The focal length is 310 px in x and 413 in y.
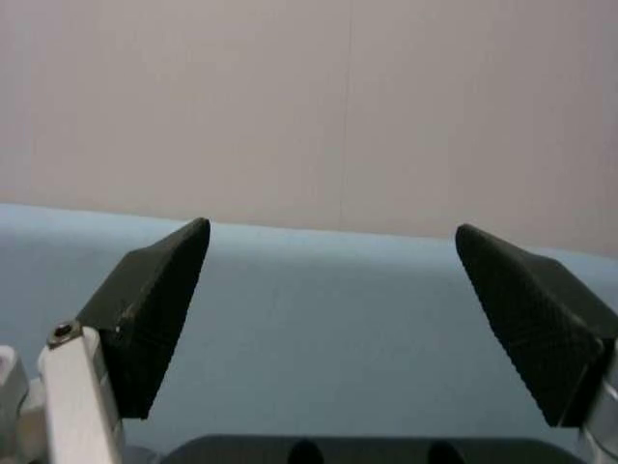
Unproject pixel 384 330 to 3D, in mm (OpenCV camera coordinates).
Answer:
(162, 148, 643)

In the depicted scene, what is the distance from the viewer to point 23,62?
2.368 ft

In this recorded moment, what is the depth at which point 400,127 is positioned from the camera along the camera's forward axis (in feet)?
2.376

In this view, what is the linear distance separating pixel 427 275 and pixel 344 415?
28.4 centimetres

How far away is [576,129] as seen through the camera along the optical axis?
0.705 metres

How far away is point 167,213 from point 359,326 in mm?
503

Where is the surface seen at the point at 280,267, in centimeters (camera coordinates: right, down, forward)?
(-5.3, 5.1, 64.7)

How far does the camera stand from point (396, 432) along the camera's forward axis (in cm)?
67.1

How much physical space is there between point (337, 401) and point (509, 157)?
57.4 cm

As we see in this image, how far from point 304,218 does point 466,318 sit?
1.274 feet

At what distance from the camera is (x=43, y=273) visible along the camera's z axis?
0.671 m

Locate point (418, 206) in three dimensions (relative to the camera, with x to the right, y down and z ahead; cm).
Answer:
(27.1, -5.1, 75.0)

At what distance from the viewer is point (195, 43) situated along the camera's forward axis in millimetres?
714

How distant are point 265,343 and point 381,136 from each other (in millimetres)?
439

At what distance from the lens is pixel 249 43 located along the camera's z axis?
0.712 meters

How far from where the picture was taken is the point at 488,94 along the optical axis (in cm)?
70.4

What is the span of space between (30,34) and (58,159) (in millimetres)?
214

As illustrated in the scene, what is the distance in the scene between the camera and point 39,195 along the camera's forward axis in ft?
2.518
